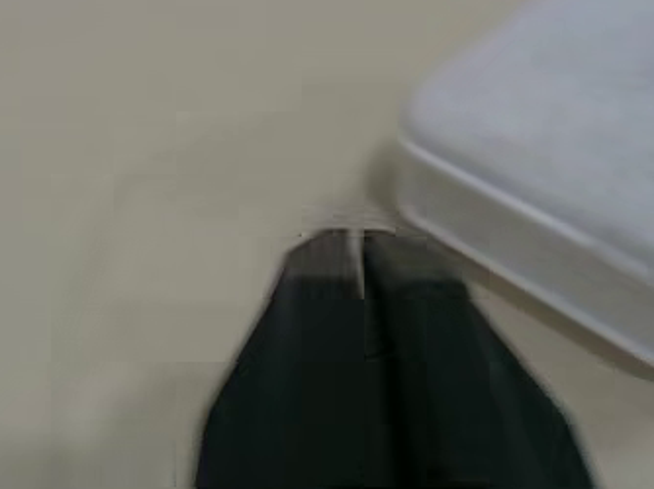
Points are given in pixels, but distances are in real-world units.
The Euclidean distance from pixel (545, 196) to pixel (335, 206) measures 5.8 cm.
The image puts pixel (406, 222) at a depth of 17.6 cm.
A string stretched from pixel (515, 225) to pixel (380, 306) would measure 7.8 cm.
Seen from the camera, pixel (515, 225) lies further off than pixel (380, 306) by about 7.1 cm.
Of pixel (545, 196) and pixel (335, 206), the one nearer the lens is pixel (545, 196).
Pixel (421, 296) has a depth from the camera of 7.3 cm.
